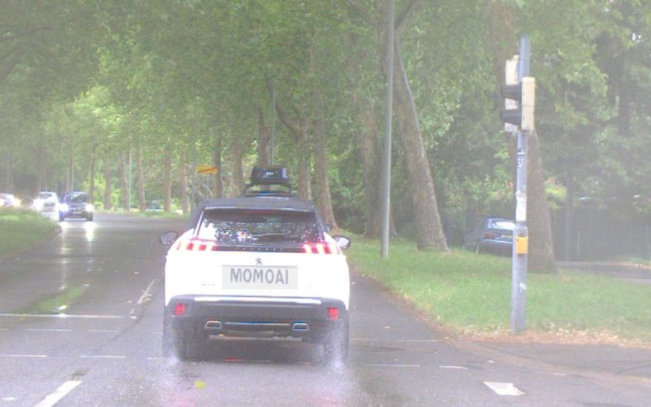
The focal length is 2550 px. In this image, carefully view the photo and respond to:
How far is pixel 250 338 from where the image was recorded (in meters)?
23.4

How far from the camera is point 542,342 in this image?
28160mm

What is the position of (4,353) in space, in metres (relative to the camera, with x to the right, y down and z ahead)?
(-3.04, 1.41, 24.13)

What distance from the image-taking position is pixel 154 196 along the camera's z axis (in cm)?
2324

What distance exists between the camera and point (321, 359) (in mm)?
23303

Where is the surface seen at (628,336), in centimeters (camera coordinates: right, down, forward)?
(333, 145, 2804)

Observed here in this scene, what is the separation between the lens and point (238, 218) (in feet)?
76.5

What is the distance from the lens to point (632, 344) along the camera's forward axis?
27.7m

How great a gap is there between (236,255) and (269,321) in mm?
671

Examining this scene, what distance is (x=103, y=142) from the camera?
23.2m

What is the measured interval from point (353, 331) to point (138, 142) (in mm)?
2600

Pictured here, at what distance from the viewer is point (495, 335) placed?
28.6 metres

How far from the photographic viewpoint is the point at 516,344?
27772 millimetres

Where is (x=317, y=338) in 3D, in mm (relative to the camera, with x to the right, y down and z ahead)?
(-73, 1236, 23371)
